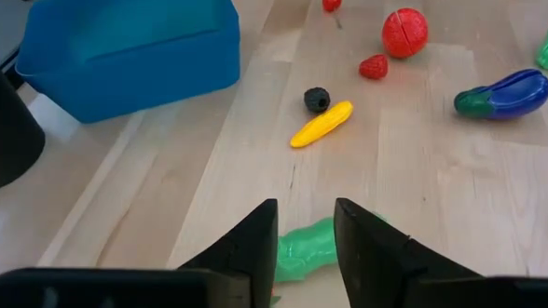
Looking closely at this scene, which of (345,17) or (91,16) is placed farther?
(345,17)

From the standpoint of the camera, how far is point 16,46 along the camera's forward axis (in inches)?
13.50

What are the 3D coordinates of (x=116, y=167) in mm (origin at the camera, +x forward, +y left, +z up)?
(258, 136, -11)

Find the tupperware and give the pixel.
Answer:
(127, 48)

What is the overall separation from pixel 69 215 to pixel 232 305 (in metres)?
0.241

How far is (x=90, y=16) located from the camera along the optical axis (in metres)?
0.326

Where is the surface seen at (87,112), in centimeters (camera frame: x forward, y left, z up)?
(27.7, 17.3, 3.9)

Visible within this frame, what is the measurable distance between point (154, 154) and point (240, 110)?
0.290ft

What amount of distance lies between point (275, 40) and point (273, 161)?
0.167m

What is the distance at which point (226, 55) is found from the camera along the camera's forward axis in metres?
0.282

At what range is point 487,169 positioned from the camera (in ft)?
0.780

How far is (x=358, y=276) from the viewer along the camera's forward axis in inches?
3.07

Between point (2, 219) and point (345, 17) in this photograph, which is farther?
point (345, 17)

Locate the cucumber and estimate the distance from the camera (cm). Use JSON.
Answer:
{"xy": [308, 251], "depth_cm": 18.3}

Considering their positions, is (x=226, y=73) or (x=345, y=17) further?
(x=345, y=17)

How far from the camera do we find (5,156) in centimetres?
24.0

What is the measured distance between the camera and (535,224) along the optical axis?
21.0cm

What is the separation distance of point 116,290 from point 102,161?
26.3 cm

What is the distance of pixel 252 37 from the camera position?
0.355 metres
